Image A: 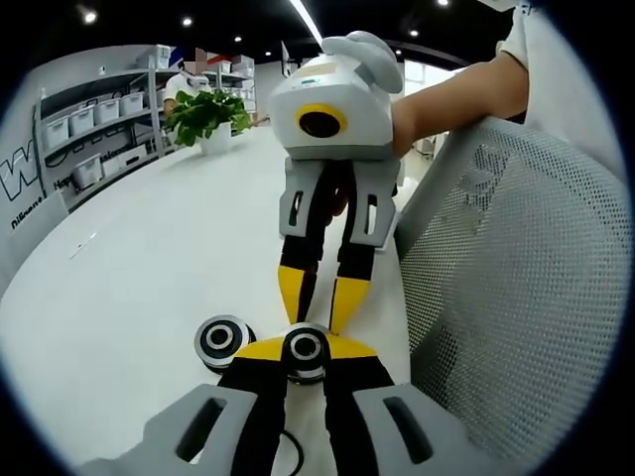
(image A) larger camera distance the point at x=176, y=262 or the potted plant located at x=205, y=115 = potted plant located at x=205, y=115
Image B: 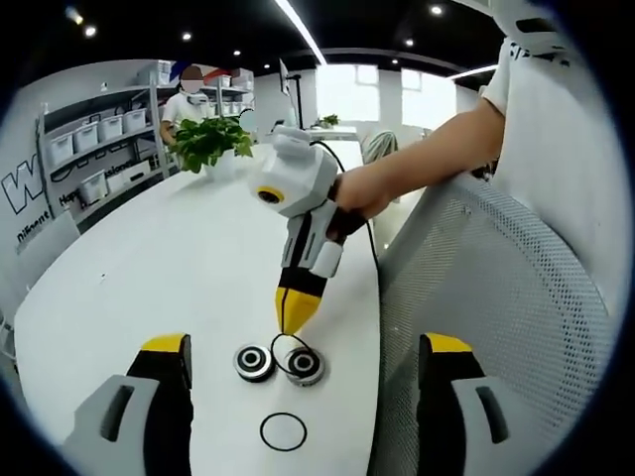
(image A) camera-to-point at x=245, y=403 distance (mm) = 49
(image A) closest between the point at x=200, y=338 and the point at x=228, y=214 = point at x=200, y=338
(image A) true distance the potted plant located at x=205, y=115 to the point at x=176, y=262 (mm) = 677
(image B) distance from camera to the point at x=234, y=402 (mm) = 160
